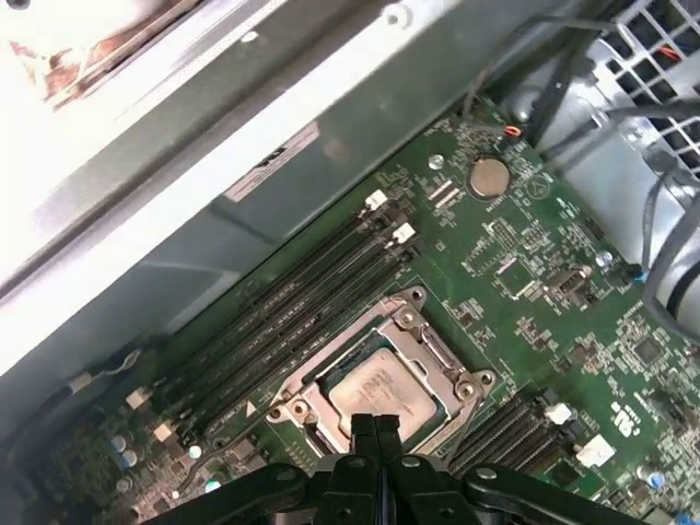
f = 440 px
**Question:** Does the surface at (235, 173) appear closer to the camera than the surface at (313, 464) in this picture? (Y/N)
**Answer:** Y

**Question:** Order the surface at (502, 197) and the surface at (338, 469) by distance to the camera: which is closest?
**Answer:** The surface at (338, 469)

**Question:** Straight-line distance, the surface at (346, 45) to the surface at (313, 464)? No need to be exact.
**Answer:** 8 inches

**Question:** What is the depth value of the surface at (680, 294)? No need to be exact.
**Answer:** 9 inches

